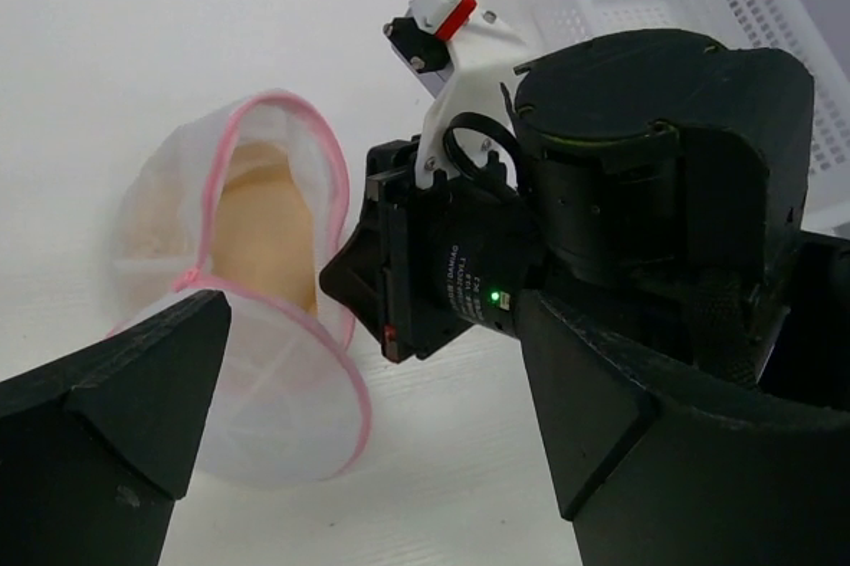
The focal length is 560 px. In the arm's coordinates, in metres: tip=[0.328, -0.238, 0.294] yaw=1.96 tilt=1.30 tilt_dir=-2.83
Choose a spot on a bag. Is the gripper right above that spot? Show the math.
Bag: at (268, 390)
Spot straight below the gripper: (294, 392)
Offset right in the picture ≈ -0.014 m
Offset up in the picture ≈ 0.003 m
Picture right, in the arm's axes = (cos(yaw), sin(yaw)) = (cos(1.96), sin(1.96)) = (-0.379, 0.925)
Picture up, in the arm's axes = (-sin(yaw), cos(yaw)) = (-0.925, -0.379)
Move = offset right × picture right + offset up × picture up = -0.014 × (-0.379, 0.925) + 0.003 × (-0.925, -0.379) = (0.003, -0.014) m
Goal = tip + move = (0.328, -0.238) + (0.003, -0.014) = (0.331, -0.252) m
Length of the move = √(0.003² + (-0.014)²) = 0.014 m
Lined up (within 0.02 m)? 0.014 < 0.02, so yes
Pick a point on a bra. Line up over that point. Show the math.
Bra: at (268, 232)
Spot straight below the gripper: (294, 392)
Offset right in the picture ≈ -0.021 m
Offset up in the picture ≈ 0.108 m
Picture right, in the arm's axes = (cos(yaw), sin(yaw)) = (cos(1.96), sin(1.96)) = (-0.379, 0.925)
Picture up, in the arm's axes = (-sin(yaw), cos(yaw)) = (-0.925, -0.379)
Move = offset right × picture right + offset up × picture up = -0.021 × (-0.379, 0.925) + 0.108 × (-0.925, -0.379) = (-0.092, -0.060) m
Goal = tip + move = (0.328, -0.238) + (-0.092, -0.060) = (0.236, -0.298) m
Length of the move = √((-0.092)² + (-0.060)²) = 0.110 m
Lined up already (within 0.02 m)? 0.110 ≥ 0.02, so no
